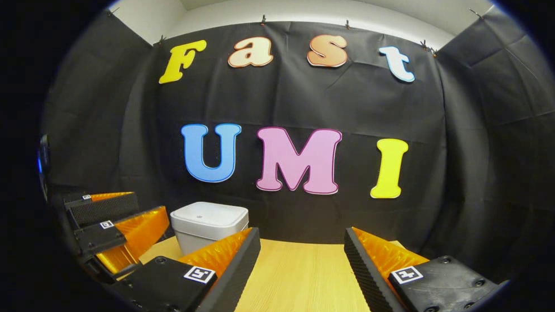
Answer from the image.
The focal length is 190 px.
[request] What's the distance to pixel (340,246) from the camera position?
[reply] Around 77.5 centimeters.
[request] Judging from the image, how far is pixel (339,130) from pixel (177,161)?
[reply] Around 83.1 centimeters.
[request] I want to know how far pixel (339,172) is from pixel (196,101).
[reply] Around 82.7 centimeters.
[request] How long would a straight line from pixel (340,246) to pixel (361,177) be?
[reply] Around 42.7 centimeters.
[request] Pixel (339,172) — depth?
[reply] Around 77.1 centimeters.
[request] How far does pixel (196,101) lie from the point of view of this shot?
[reply] Around 84.1 centimeters.
[request] What's the camera's distance to pixel (339,130)?
[reply] Around 77.5 centimeters.
[request] Depth to pixel (177,161), please.
[reply] Around 83.7 centimeters.
